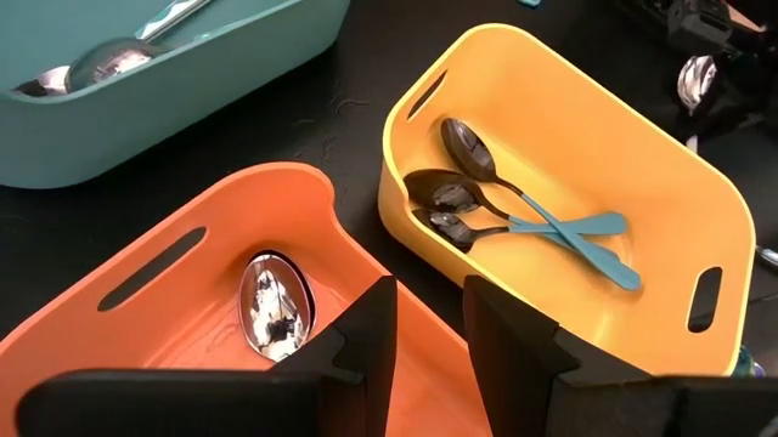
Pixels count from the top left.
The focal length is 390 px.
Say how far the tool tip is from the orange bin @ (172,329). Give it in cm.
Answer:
approximately 14.7 cm
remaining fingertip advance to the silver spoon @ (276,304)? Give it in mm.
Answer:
approximately 73 mm
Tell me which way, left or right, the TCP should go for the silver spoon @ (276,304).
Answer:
left
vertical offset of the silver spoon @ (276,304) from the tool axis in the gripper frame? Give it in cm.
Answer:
down: 5.0 cm
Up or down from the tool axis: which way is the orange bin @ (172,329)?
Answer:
down
